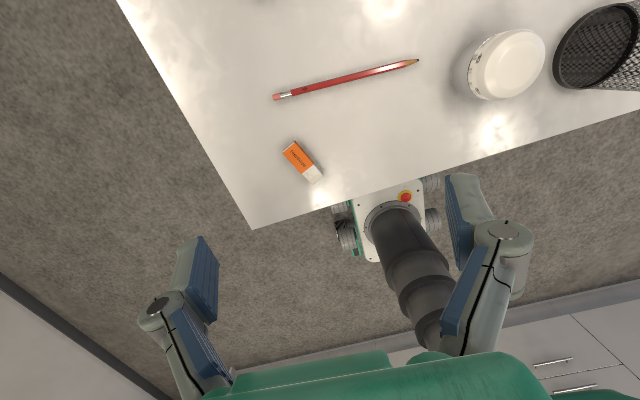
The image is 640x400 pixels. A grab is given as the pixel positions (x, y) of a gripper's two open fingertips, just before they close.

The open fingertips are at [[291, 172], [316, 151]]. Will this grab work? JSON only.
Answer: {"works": true}

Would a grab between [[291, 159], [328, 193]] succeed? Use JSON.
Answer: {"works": false, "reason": "finger_hits_object"}

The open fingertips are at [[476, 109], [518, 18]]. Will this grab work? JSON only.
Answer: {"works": true}

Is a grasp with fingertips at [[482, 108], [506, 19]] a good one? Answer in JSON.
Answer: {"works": true}

